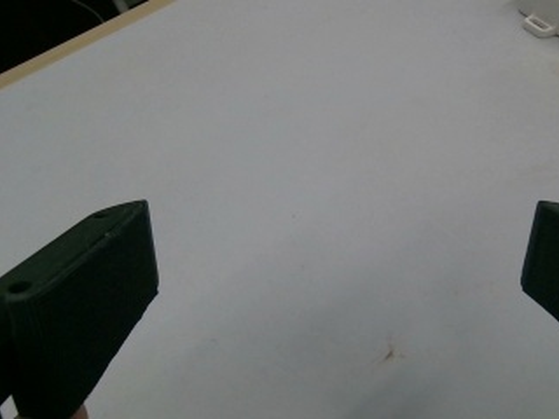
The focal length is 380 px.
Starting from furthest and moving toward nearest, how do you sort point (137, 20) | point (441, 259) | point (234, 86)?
point (137, 20), point (234, 86), point (441, 259)

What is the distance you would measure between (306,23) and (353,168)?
16.7 centimetres

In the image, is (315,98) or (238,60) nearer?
(315,98)

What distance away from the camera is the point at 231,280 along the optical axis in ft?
0.60

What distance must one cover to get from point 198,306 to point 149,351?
0.03m

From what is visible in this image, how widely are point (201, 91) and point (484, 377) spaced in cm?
25.1

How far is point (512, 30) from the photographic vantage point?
242 mm

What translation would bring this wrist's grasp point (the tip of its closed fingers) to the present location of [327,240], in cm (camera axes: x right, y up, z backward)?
(0.4, -1.3, -7.1)

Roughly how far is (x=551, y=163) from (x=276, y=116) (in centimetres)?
15.7

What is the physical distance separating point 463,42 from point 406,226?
0.508 ft

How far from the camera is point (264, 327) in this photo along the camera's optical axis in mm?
164

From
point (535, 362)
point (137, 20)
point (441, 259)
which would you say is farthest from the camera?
point (137, 20)

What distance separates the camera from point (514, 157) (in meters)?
0.18

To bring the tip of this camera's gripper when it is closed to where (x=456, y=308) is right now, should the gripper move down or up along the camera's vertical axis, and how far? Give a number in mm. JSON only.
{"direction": "down", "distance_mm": 38}

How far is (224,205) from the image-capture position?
8.35 inches

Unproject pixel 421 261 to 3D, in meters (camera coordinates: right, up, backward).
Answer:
(0.063, -0.023, -0.163)

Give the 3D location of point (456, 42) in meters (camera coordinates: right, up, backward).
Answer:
(0.121, 0.114, -0.248)

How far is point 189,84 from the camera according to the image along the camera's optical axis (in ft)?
0.96

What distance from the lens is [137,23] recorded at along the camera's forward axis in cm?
38.5

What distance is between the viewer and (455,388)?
131 millimetres

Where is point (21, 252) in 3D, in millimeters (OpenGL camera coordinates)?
(-148, -25, -230)

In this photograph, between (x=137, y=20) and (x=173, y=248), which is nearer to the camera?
(x=173, y=248)

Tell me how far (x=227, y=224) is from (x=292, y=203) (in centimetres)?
3.6

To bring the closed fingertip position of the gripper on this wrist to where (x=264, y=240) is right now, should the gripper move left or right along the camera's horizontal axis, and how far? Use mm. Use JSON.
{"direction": "left", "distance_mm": 26}

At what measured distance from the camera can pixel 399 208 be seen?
0.18 metres

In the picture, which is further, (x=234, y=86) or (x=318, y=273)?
(x=234, y=86)

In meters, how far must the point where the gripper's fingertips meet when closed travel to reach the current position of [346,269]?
0.07
